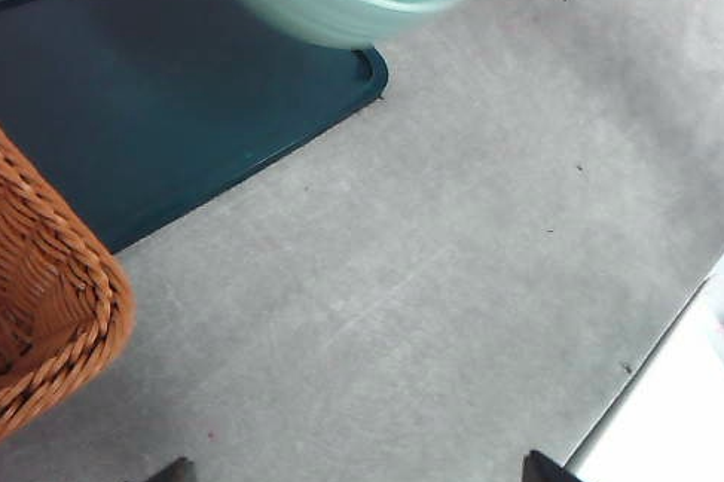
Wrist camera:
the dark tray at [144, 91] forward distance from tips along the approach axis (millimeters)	302
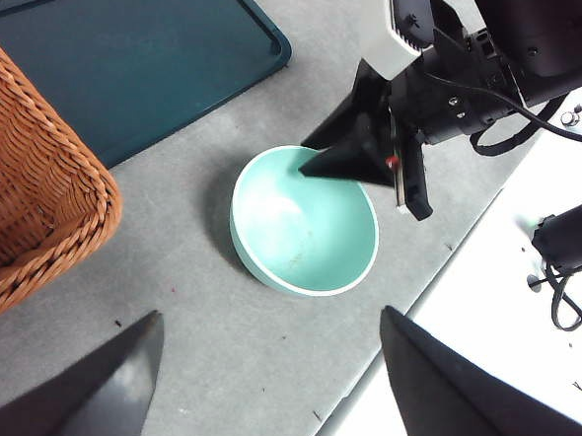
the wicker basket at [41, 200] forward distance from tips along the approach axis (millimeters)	181
